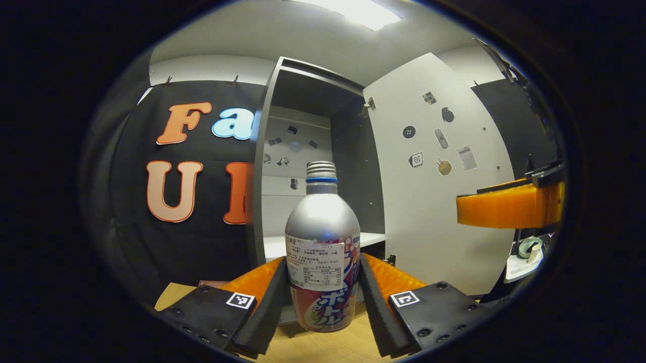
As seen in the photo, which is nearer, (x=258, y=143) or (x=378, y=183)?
(x=258, y=143)

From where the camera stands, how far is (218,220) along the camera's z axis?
0.569 meters

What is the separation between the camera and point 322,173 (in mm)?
119

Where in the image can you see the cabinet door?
(434, 201)

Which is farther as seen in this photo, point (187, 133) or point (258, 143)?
point (187, 133)

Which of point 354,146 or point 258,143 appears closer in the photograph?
point 258,143

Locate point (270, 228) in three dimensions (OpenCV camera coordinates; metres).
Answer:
(-0.183, 0.183, 0.544)

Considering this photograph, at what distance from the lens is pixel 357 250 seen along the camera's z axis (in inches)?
4.25

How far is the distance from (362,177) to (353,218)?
46.2cm

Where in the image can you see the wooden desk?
(323, 348)

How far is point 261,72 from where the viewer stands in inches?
34.70

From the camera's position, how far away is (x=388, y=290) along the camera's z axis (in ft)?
0.233

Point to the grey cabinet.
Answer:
(262, 166)

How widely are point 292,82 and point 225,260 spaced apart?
86.0cm

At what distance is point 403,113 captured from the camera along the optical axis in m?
0.396

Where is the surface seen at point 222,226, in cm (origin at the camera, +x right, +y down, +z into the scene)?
(-42.0, 20.7, 57.0)

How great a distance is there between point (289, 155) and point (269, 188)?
7.20 inches

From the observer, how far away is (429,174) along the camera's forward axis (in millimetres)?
331

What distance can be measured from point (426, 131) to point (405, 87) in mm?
197

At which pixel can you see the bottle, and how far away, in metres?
(323, 252), 0.095 metres

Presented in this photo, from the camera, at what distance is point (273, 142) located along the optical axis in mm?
628
